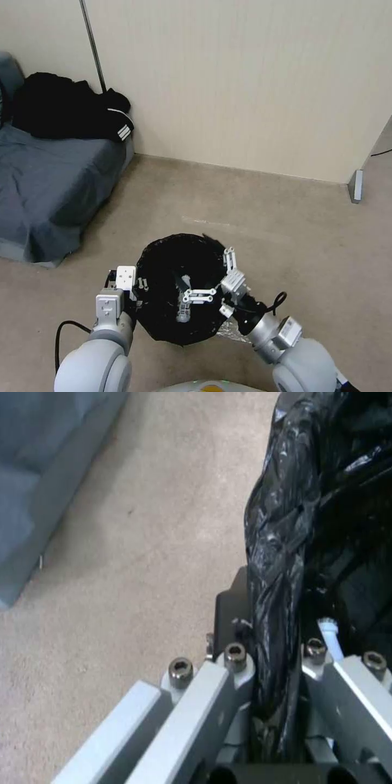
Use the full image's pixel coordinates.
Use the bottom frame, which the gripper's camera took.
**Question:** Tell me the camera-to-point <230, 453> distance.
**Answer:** 23.5 inches

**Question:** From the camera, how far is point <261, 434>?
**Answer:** 24.1 inches

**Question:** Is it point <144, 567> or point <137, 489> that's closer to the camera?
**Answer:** point <144, 567>

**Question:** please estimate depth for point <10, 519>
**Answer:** 13.6 inches

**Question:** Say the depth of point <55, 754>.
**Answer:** 15.0 inches

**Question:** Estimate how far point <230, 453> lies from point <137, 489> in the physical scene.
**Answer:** 8.4 inches

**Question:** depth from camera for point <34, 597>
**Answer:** 19.4 inches

